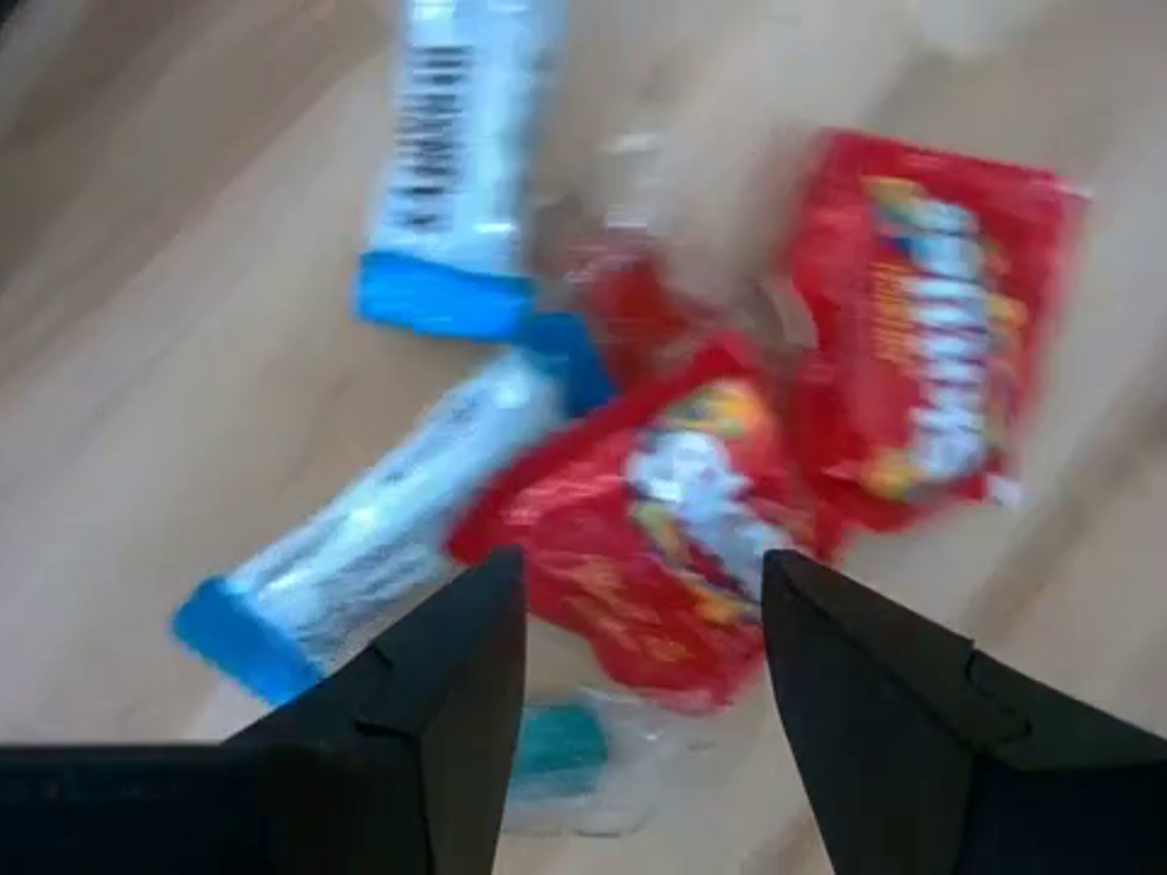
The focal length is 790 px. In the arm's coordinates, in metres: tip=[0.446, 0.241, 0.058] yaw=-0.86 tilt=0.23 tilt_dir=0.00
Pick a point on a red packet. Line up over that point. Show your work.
Red packet: pixel (647, 506)
Where the gripper would land: (606, 523)
Gap right in the image ≈ 0.008 m
Gap up in the image ≈ 0.003 m
Image right, in the arm's axes = (cos(yaw), sin(yaw)) = (cos(-0.86), sin(-0.86)) = (0.652, -0.758)
Image up, in the arm's axes = (-sin(yaw), cos(yaw)) = (0.758, 0.652)
Move = gap right · image right + gap up · image up = 0.008 · (0.652, -0.758) + 0.003 · (0.758, 0.652) = (0.007, -0.004) m
Goal = tip + move = (0.446, 0.241) + (0.007, -0.004) = (0.453, 0.237) m
Length of the move = √(0.007² + (-0.004)²) = 0.008 m
Lined up before moving (within 0.02 m)? 0.008 < 0.02, so yes
